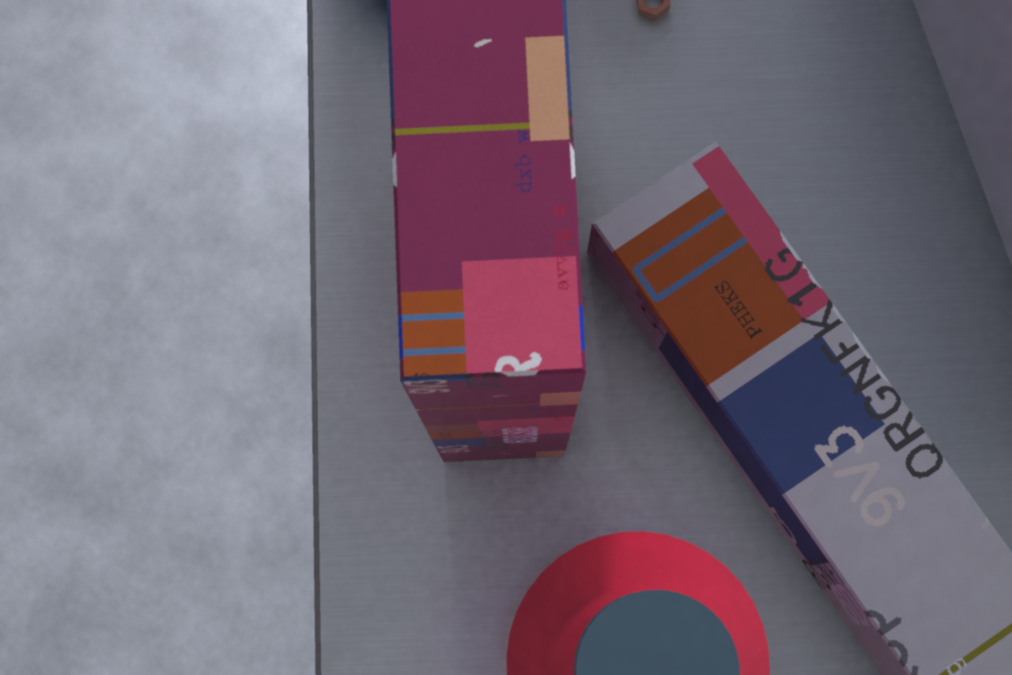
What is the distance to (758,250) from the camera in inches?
18.08

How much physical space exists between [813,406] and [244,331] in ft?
2.801

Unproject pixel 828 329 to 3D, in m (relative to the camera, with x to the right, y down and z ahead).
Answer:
(0.088, -0.002, 0.456)

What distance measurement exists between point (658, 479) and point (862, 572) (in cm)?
7.0

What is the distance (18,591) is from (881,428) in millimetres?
918

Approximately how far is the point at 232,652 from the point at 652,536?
2.982 ft

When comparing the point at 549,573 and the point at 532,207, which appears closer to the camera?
the point at 532,207

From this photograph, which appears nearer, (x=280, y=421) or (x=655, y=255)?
(x=655, y=255)

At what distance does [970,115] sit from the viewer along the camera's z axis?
0.494m

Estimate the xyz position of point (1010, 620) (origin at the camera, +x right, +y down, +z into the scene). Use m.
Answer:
(0.133, 0.075, 0.442)

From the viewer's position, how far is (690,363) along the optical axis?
1.493 feet

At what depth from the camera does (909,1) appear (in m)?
0.512

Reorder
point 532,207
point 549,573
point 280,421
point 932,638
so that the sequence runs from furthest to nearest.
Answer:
point 280,421, point 932,638, point 549,573, point 532,207

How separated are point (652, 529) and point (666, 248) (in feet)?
0.278

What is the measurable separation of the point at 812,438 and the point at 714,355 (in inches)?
1.36

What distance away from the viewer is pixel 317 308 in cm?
49.8

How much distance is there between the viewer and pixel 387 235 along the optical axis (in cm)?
50.2

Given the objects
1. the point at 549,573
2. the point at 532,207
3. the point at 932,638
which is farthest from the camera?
the point at 932,638

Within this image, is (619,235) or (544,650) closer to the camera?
(544,650)

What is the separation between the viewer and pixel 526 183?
323 millimetres

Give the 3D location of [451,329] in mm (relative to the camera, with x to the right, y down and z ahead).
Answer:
(-10, -1, 319)

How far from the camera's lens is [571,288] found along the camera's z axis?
32.0 cm

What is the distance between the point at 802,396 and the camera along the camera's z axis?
45.3 cm
